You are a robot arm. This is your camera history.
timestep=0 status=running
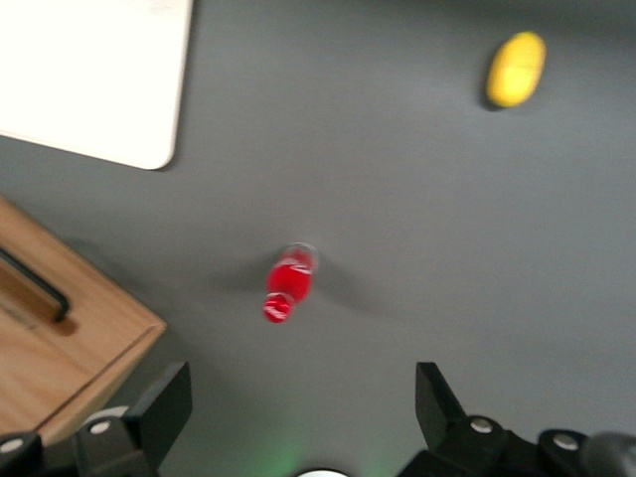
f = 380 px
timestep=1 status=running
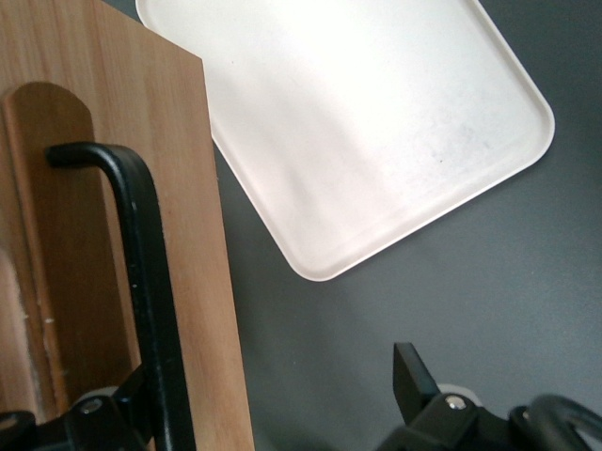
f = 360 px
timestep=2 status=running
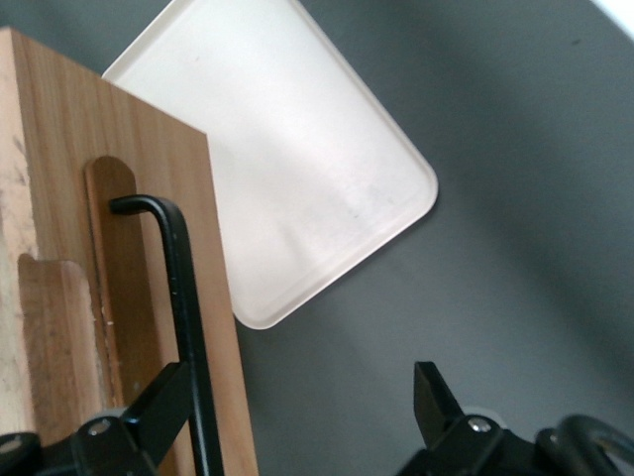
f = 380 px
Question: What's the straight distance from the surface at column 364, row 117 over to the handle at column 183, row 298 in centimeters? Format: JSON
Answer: {"answer_cm": 30.0}

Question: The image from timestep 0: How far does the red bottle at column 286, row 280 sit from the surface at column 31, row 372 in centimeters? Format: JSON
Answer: {"answer_cm": 29.3}

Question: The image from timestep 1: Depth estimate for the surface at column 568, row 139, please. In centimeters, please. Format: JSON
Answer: {"answer_cm": 29.7}

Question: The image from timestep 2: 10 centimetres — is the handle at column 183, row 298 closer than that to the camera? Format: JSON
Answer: {"answer": false}

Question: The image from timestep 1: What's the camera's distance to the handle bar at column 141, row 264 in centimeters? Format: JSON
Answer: {"answer_cm": 10.9}

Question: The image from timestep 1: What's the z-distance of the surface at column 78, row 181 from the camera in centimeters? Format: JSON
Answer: {"answer_cm": 13.3}

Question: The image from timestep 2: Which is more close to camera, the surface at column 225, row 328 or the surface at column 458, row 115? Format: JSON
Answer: {"answer": "surface at column 225, row 328"}

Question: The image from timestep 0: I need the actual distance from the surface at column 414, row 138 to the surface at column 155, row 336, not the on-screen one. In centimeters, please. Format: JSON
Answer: {"answer_cm": 48.8}

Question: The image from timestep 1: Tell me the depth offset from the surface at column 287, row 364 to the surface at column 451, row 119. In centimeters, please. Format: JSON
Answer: {"answer_cm": -9.1}

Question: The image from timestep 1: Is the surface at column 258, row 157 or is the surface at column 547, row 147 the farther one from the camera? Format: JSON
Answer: {"answer": "surface at column 258, row 157"}

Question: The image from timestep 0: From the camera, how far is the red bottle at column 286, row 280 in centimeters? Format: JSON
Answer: {"answer_cm": 44.8}

